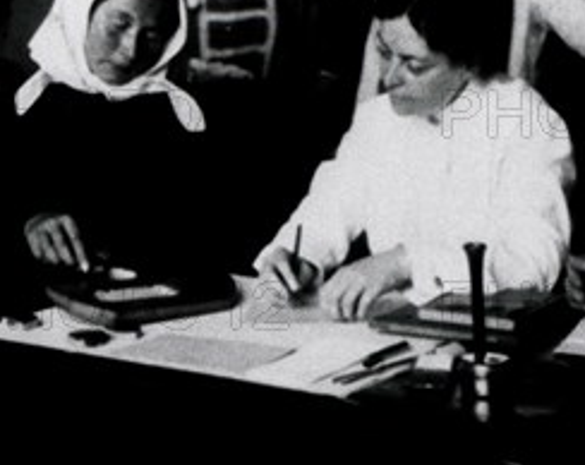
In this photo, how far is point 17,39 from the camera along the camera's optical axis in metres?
4.74

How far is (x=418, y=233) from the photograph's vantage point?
10.3 ft

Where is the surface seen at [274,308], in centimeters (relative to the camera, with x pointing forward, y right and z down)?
(256, -3, 15)

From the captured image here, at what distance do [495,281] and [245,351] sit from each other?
0.77 metres

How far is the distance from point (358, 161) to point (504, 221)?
1.49 ft

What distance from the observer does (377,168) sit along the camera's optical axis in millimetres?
3193

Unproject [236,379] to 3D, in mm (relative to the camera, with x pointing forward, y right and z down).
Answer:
(2032, -86, 227)

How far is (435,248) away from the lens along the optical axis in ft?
8.94

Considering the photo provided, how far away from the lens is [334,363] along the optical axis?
213cm

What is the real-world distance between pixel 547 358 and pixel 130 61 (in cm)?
146

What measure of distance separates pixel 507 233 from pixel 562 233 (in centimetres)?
11

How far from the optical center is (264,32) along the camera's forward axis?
3976mm

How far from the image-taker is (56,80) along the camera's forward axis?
3.33 metres

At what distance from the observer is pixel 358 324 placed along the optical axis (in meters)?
2.43

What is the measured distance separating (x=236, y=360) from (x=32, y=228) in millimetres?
969

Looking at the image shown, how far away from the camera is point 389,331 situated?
230 centimetres

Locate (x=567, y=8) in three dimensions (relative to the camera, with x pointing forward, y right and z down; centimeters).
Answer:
(396, 80, -65)

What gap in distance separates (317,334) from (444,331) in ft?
0.78
